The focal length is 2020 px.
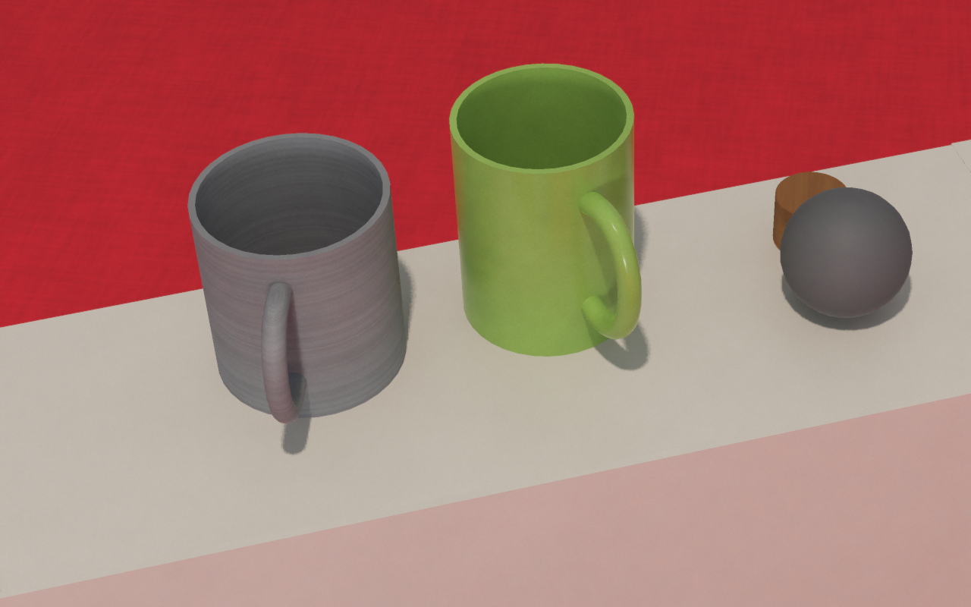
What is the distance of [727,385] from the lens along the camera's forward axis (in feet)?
2.823

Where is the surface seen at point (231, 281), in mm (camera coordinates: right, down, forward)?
(-103, -9, 816)

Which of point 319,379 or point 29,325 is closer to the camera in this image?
point 319,379

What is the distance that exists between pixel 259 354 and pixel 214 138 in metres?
0.890

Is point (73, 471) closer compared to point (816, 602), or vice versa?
point (73, 471)

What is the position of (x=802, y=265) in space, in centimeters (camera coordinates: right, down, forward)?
(13.5, -1.6, 86.0)

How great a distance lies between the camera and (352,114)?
171.8 cm

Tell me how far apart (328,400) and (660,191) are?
0.804 metres

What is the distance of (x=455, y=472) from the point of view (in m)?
0.830

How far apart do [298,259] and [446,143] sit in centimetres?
89.0

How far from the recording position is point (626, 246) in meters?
0.810

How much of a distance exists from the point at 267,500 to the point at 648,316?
0.192 meters

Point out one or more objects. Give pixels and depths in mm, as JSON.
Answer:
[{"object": "ball", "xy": [846, 252], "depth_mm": 850}]

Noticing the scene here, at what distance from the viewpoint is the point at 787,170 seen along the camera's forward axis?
5.353 ft

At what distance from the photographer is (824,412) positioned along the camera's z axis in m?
0.845

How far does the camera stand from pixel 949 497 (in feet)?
2.923

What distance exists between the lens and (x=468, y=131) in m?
0.866

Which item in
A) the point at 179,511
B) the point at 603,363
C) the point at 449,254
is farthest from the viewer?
the point at 449,254
